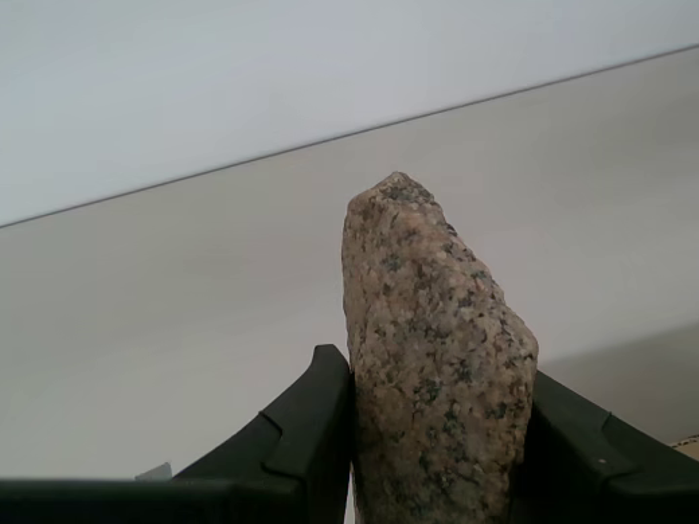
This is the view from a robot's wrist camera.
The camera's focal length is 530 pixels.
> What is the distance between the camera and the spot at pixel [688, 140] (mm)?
453 millimeters
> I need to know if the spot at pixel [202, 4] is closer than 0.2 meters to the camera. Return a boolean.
False
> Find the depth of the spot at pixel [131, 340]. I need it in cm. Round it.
39 centimeters
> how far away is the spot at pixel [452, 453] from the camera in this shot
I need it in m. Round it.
0.07 meters
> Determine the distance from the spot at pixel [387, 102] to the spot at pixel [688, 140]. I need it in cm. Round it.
26 centimeters
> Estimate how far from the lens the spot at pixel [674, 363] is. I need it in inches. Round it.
14 inches
